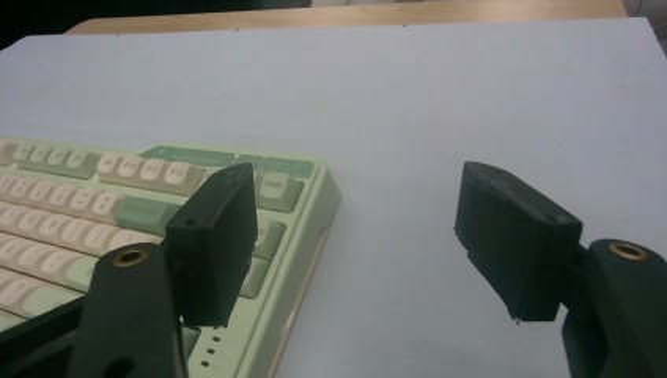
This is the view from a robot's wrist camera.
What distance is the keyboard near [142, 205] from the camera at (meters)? 0.190 meters
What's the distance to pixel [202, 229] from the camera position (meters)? 0.069 meters
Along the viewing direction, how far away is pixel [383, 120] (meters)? 0.254 meters
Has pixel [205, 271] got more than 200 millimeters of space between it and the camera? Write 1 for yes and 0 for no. 0
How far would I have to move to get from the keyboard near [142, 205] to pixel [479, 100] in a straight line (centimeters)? 23.3 centimeters
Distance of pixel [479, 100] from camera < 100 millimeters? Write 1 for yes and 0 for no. 0
